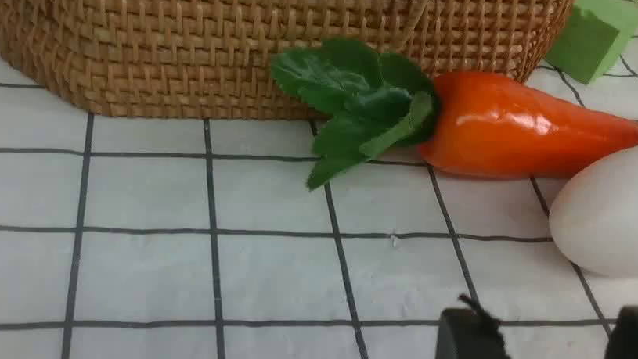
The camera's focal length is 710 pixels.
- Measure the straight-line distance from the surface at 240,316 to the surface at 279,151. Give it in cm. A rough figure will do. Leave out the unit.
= 8
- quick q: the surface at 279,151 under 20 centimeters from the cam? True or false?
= False
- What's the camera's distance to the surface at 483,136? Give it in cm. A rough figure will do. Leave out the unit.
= 28
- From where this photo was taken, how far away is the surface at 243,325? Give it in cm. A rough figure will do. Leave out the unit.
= 24
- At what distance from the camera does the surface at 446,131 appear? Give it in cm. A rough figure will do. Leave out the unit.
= 28
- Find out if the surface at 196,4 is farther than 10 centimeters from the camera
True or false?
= True
